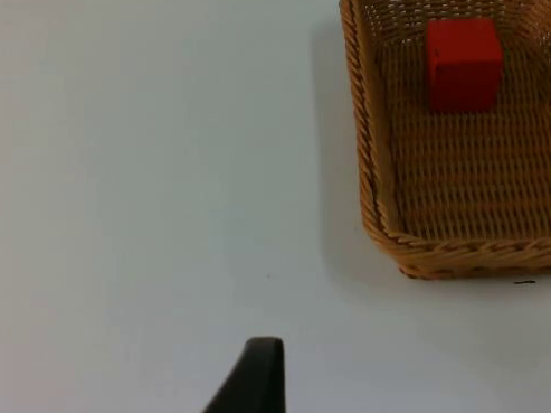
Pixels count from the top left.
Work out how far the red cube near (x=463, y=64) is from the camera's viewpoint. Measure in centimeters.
The camera is 49.8 cm from the red cube near (x=463, y=64).

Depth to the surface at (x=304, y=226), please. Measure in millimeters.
496 mm or so.

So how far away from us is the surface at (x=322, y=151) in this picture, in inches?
Depth: 21.3 in.

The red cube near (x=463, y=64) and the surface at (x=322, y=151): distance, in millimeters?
Estimated: 125 mm.

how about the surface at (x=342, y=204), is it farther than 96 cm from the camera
No.

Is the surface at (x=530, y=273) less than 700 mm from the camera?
Yes.

